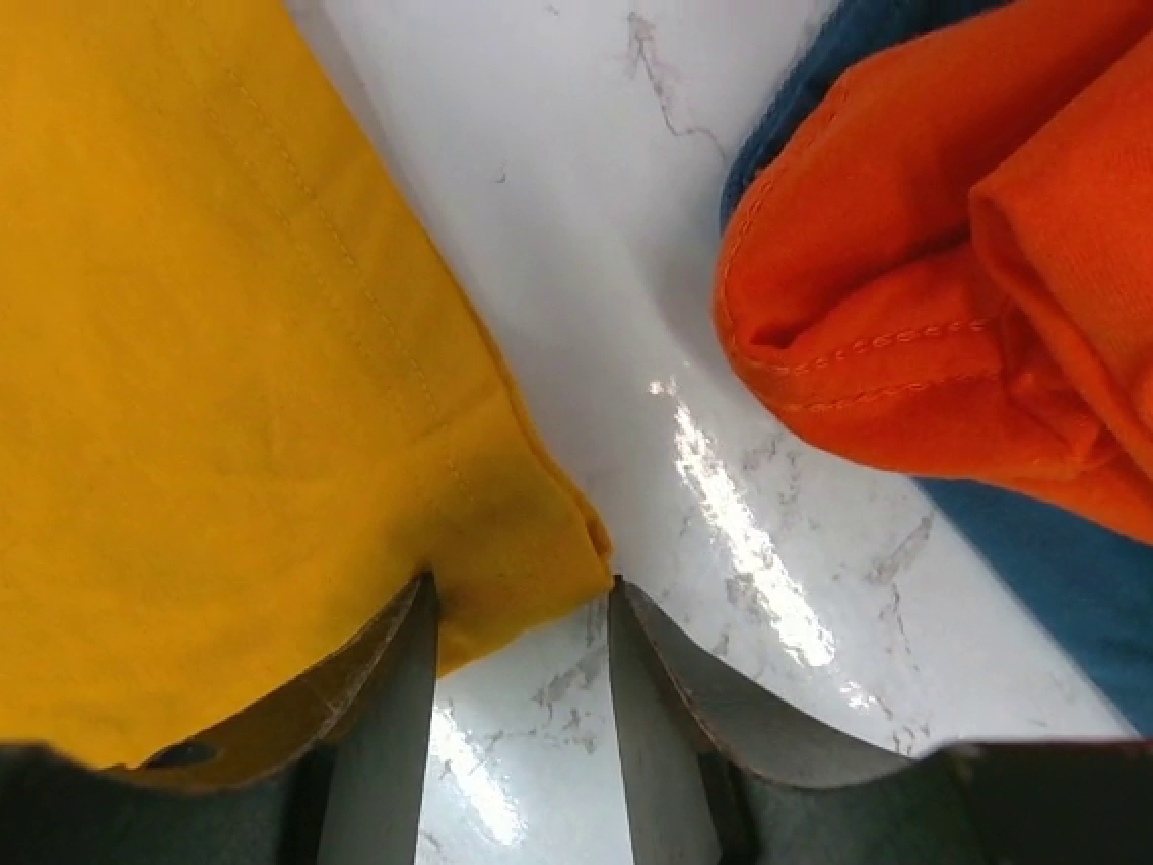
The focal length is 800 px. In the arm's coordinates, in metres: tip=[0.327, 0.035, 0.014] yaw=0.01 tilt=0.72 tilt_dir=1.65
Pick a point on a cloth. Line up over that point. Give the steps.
Cloth: pixel (204, 405)
Going straight down, the gripper lands at: (521, 599)
Gap right in the picture ≈ -0.059 m
Gap up in the picture ≈ 0.037 m
Picture right, in the arm's axes = (cos(yaw), sin(yaw)) = (cos(0.01), sin(0.01)) = (1.000, 0.010)
Picture up, in the arm's axes = (-sin(yaw), cos(yaw)) = (-0.010, 1.000)
Move = gap right × picture right + gap up × picture up = -0.059 × (1.000, 0.010) + 0.037 × (-0.010, 1.000) = (-0.059, 0.036) m
Goal = tip + move = (0.327, 0.035) + (-0.059, 0.036) = (0.268, 0.071) m
Distance to move = √((-0.059)² + 0.036²) = 0.069 m
Lined up before moving (within 0.02 m)? 0.069 ≥ 0.02, so no
